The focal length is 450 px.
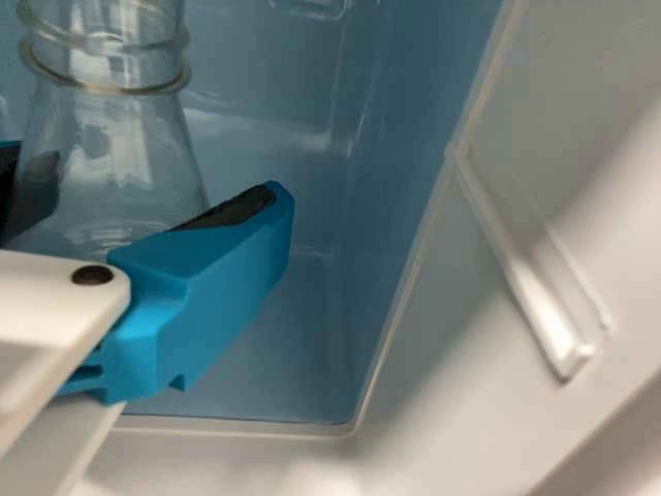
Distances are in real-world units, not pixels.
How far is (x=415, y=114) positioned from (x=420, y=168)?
0.088 ft

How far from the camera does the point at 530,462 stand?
0.09m

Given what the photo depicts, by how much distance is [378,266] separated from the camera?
8.31 inches

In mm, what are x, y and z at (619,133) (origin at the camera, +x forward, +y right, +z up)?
(73, 47, 19)

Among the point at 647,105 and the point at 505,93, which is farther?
the point at 505,93

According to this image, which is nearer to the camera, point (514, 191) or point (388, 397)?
point (514, 191)

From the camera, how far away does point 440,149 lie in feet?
0.49

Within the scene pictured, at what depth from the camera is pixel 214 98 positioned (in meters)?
0.25

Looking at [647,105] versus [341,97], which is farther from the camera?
[341,97]

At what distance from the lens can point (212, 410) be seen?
226 millimetres

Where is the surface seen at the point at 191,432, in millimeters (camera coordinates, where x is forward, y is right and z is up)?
(218, -65, -88)

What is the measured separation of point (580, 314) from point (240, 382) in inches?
7.65

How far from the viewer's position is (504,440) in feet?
0.32

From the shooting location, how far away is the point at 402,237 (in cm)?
18.0

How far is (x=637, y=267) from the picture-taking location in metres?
0.07

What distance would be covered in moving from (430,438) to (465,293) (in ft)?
0.16

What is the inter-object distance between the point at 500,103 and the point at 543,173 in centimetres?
3.0
